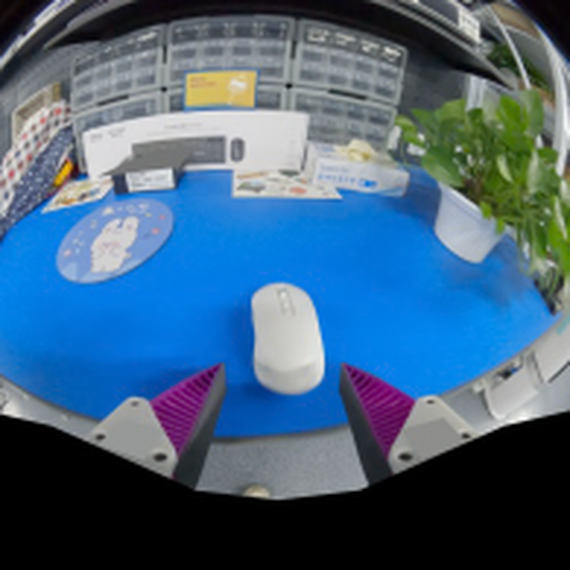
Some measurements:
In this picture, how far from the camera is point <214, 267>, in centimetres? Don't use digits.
thirty centimetres

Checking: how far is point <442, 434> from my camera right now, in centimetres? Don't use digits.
seven centimetres

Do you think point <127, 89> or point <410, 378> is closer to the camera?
point <410, 378>

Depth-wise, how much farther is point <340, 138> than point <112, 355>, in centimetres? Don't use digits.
thirty-four centimetres

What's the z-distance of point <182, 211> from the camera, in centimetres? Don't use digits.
thirty-nine centimetres

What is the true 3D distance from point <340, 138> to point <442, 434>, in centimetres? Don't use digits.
sixty-four centimetres

